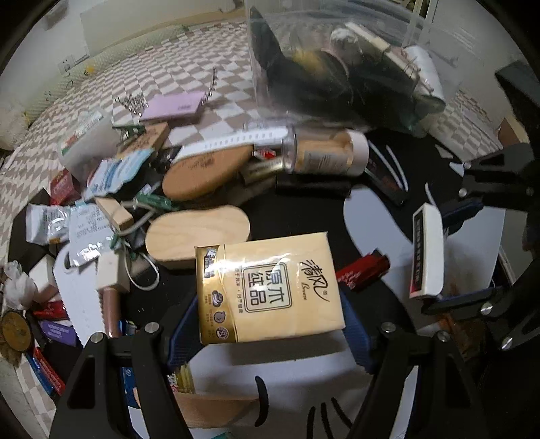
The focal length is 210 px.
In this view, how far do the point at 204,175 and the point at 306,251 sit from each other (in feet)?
0.345

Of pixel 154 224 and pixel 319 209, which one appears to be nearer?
pixel 154 224

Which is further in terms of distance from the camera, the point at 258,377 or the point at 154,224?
the point at 154,224

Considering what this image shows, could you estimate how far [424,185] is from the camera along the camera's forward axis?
213mm

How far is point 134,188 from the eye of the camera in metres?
0.183

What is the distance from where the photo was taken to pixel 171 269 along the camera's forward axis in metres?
0.163

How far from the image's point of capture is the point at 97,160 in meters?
0.207

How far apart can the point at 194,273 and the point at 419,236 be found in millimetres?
169

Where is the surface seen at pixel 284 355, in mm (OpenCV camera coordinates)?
(13, 92, 135)

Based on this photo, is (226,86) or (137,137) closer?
(137,137)

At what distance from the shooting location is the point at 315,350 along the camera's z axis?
5.35 inches

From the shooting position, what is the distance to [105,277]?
0.139 meters

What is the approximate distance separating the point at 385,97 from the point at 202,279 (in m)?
0.333

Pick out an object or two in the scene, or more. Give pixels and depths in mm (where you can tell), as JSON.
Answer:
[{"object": "clear container", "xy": [338, 68]}, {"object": "tan plastic-wrapped tissue pack", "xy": [268, 287], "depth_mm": 97}]

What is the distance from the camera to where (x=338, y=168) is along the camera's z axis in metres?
0.184

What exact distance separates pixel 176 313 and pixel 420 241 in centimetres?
13.9

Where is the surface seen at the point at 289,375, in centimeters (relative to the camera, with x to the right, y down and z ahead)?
(1.6, 10.7, 12.7)

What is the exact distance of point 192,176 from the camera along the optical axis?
163mm
